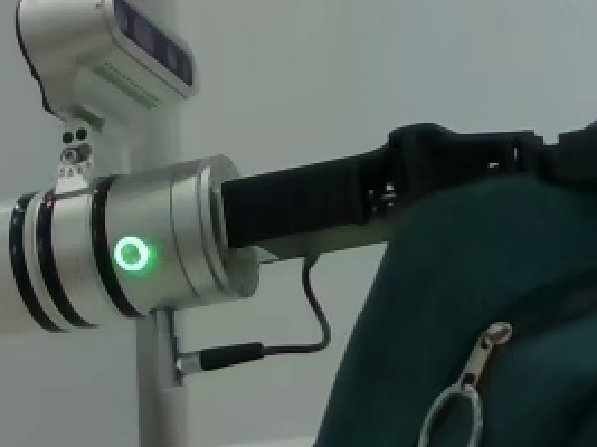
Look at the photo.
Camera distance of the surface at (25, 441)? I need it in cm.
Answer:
148.8cm.
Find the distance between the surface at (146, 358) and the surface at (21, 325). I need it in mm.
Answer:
1044mm.
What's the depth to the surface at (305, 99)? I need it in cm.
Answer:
122.2cm.
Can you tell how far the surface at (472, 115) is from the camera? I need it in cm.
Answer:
99.7cm.
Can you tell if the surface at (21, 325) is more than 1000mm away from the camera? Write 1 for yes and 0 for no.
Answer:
0
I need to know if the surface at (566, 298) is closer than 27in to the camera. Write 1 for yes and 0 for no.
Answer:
1
